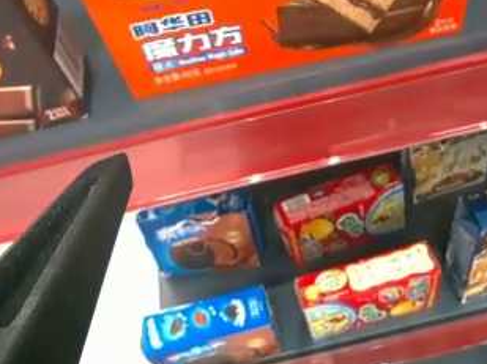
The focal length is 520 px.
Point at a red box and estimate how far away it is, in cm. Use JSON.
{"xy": [379, 287], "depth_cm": 54.9}
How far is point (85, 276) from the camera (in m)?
0.100
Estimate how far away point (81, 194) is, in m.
0.105
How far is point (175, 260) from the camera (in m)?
0.649
